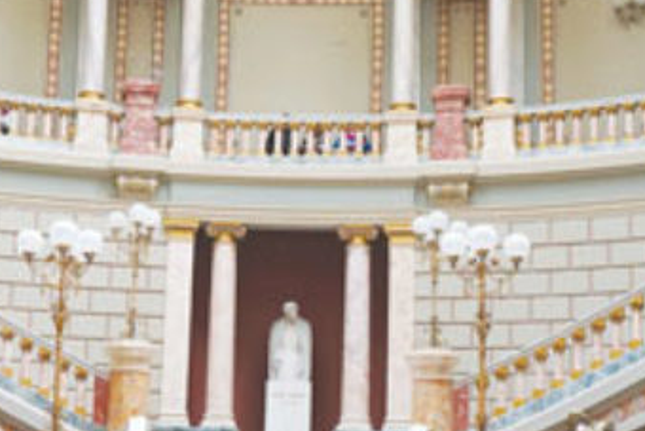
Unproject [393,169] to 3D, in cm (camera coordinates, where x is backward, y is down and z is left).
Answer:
(-1627, -55, -87)

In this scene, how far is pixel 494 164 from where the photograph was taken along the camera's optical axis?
52.5 feet

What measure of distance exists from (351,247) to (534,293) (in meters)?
2.29

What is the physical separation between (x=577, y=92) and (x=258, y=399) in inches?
233

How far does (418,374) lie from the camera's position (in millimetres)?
12892

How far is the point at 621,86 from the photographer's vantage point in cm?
1759

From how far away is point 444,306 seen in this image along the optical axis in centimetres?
1632

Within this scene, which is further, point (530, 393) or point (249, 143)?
point (249, 143)

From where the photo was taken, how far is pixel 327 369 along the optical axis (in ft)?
55.9

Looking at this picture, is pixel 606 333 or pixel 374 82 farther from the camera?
pixel 374 82

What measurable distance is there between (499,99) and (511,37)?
187 cm

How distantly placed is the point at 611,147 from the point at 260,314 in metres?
4.94

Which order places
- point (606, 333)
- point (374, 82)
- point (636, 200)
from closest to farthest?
point (606, 333) < point (636, 200) < point (374, 82)

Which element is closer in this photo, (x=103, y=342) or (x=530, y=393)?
(x=530, y=393)

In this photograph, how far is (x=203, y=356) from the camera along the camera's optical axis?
16.9 metres

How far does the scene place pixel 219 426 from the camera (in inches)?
590

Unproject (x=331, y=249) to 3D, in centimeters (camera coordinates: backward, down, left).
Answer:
(-1726, 45, -11)

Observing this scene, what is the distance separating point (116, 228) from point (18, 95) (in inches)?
193

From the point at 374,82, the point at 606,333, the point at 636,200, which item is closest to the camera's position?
the point at 606,333

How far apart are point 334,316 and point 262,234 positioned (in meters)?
1.43

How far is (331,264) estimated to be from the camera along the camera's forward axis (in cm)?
1723

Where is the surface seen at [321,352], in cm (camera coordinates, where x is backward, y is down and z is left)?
(-1709, 178, 1)

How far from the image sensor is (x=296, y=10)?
1866 cm
